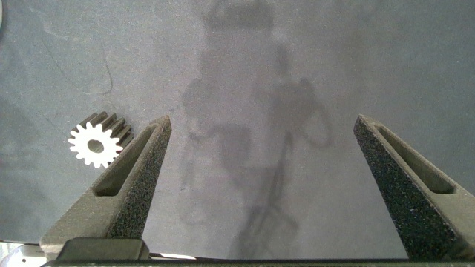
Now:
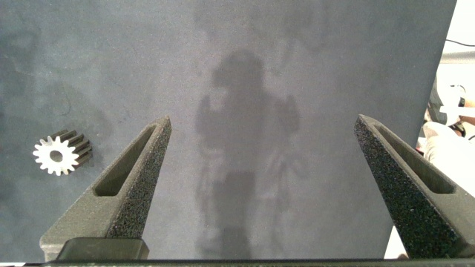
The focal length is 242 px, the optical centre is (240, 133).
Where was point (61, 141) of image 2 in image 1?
[103, 129]
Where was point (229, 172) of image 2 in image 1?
[288, 177]
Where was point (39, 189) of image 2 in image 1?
[68, 174]
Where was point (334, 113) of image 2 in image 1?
[423, 126]
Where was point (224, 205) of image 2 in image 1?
[274, 208]
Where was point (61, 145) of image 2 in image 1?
[103, 134]
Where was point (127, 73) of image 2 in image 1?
[189, 51]
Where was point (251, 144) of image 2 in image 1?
[320, 150]
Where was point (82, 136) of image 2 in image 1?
[124, 121]
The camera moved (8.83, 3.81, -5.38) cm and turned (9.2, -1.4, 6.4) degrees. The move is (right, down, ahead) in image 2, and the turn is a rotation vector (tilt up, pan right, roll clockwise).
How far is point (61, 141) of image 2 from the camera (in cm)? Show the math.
Same point in image 1: (103, 129)
Lens distortion: small
With the camera's turn undone = (103, 129) rotated by (-9.2, 1.4, -6.4) degrees = (111, 183)
Shift in x = 111 - 61 = 50 px
Pixels from centre = 111 - 240 = -129 px
Depth = (focal length * move right - pixels from centre * move ahead) / shift = (242 * 8.83 - (-129) * (-5.38)) / 50 = (2136.86 - 694.02) / 50 = 1442.84 / 50 = 28.9 cm
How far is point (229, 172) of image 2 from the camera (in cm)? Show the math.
Same point in image 1: (288, 177)
Lens distortion: small
With the camera's turn undone = (288, 177) rotated by (-9.2, 1.4, -6.4) degrees = (303, 213)
Shift in x = 303 - 229 = 74 px
Pixels from centre = 303 - 240 = 63 px
Depth = (focal length * move right - pixels from centre * move ahead) / shift = (242 * 8.83 - 63 * (-5.38)) / 74 = (2136.86 - (-338.94)) / 74 = 2475.8 / 74 = 33.5 cm
